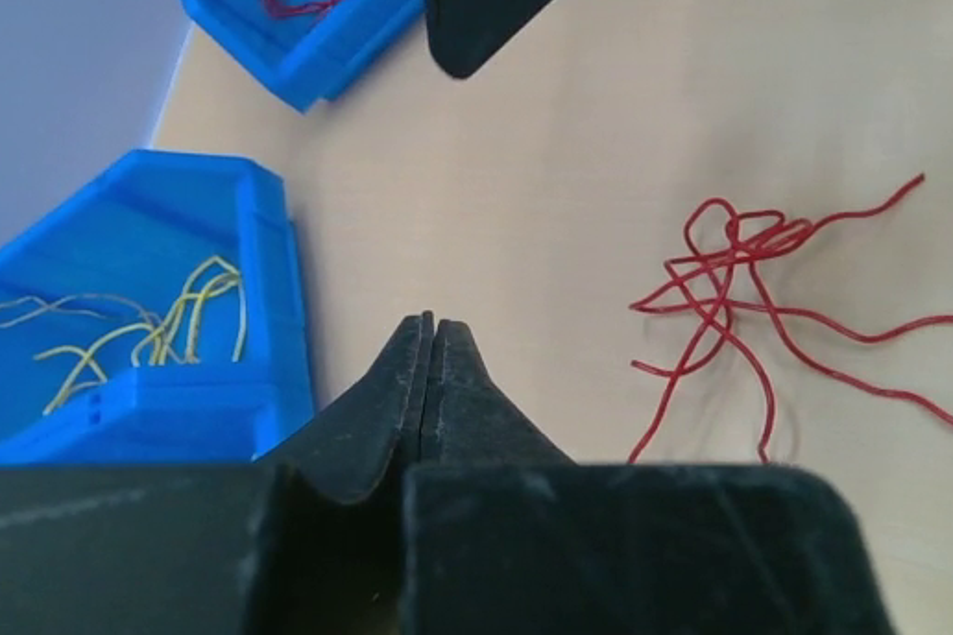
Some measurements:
1. How far should you strafe to line up with the large blue plastic bin at [141, 224]?
Estimate: 20.3 centimetres left.
2. Along the direction of approach, how far does the large blue plastic bin at [141, 224] lie ahead of the tips?
22.6 centimetres from the fingertips.
